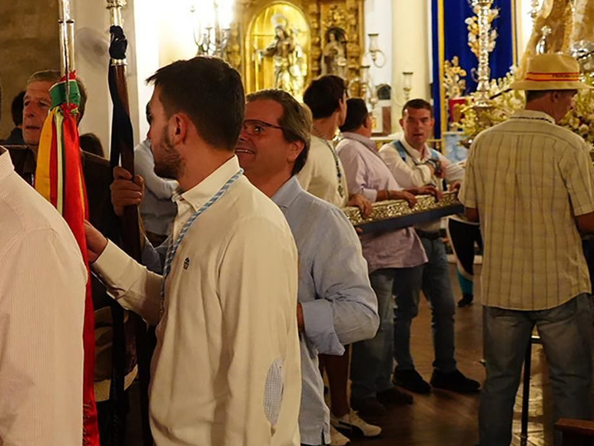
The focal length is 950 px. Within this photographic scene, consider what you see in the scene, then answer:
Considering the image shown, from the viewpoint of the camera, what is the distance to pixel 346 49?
14.4m

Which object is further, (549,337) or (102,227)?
(549,337)

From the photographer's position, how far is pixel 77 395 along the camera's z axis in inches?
65.2

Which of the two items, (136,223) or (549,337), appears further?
(549,337)

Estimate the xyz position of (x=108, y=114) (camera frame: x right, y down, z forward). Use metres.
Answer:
(-1.32, -0.77, 6.54)

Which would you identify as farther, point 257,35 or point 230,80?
point 257,35

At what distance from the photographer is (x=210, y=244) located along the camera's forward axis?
1.97m

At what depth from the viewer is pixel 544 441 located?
5.05 meters

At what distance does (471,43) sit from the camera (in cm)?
1363

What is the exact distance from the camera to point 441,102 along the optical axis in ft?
45.6

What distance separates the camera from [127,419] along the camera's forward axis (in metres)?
4.66

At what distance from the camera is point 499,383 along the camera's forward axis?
426cm

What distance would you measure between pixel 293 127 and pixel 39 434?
1332mm

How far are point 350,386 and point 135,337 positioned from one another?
2.57 m

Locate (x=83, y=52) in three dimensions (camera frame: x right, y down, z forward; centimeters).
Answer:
(-137, -110, 598)

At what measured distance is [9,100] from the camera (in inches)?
262

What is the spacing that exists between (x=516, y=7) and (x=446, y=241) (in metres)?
9.04

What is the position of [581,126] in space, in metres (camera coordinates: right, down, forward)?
(2.49, -0.86, 9.11)

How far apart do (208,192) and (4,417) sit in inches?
26.8

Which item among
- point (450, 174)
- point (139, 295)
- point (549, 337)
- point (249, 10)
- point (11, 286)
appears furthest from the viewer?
point (249, 10)

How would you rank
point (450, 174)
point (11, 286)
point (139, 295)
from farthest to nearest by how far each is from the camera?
point (450, 174) → point (139, 295) → point (11, 286)

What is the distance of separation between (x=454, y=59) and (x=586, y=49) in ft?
10.4

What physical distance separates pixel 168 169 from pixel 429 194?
393cm
